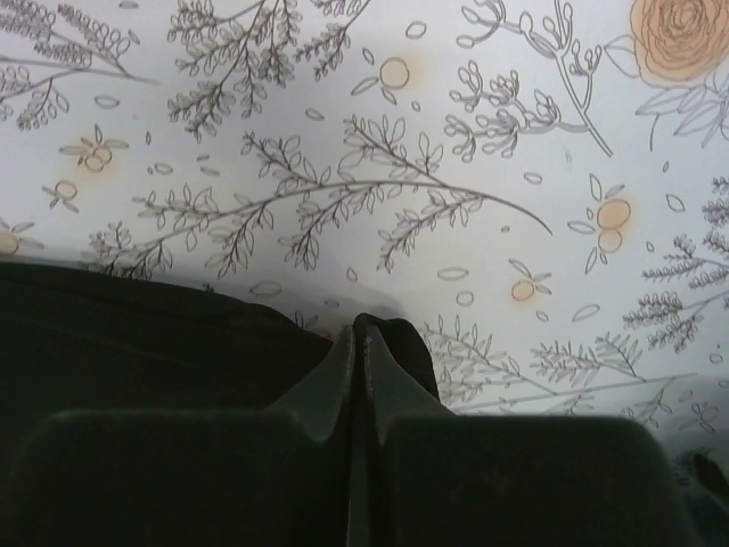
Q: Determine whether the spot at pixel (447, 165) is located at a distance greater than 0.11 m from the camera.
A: Yes.
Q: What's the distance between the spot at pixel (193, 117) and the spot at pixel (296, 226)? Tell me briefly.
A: Roughly 0.045 m.
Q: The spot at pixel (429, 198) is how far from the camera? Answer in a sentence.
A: The camera is 0.152 m from the spot at pixel (429, 198).
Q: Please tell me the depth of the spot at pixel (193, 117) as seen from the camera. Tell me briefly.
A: Around 0.135 m.
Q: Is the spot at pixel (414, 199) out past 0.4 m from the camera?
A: No.
